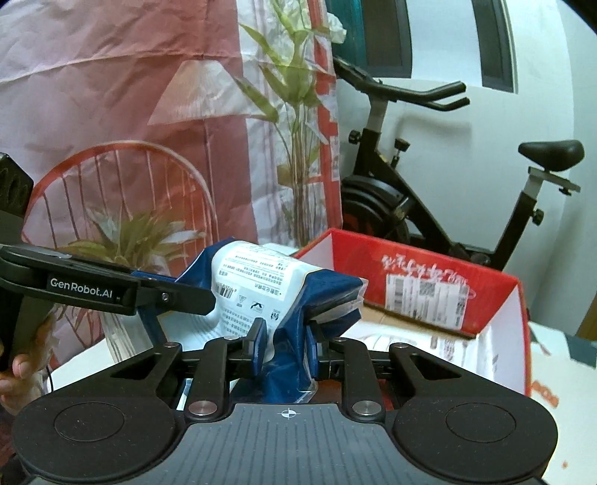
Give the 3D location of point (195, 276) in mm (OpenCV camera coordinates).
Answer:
(-69, 12, 203)

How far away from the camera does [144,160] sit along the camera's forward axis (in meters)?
0.38

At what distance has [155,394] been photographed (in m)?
0.06

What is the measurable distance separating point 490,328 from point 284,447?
0.38 meters

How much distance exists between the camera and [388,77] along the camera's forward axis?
102.0 centimetres

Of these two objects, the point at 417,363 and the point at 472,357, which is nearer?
the point at 417,363

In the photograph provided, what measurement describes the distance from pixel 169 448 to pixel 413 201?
0.95 m

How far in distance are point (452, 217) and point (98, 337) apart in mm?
1225

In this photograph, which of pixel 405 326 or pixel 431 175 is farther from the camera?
pixel 431 175

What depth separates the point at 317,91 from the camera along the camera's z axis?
666mm

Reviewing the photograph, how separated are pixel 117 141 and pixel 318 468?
17.64 inches

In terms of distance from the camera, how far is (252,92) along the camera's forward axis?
1.669 feet

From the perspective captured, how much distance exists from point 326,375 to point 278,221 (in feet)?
2.03

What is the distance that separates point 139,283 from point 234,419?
0.320ft

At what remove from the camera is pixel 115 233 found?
1.250 ft

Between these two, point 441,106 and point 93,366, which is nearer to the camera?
point 93,366

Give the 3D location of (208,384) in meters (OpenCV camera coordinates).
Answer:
(-0.022, 0.035, 0.071)

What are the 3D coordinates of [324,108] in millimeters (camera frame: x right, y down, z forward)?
(110, -437, 714)

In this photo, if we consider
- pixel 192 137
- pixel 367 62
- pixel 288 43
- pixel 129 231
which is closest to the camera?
pixel 129 231

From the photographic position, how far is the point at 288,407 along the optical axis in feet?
0.20

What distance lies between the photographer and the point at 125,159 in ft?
1.17

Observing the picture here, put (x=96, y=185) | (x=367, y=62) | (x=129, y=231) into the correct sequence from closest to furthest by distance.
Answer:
(x=96, y=185) < (x=129, y=231) < (x=367, y=62)

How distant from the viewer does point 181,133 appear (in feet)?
1.38
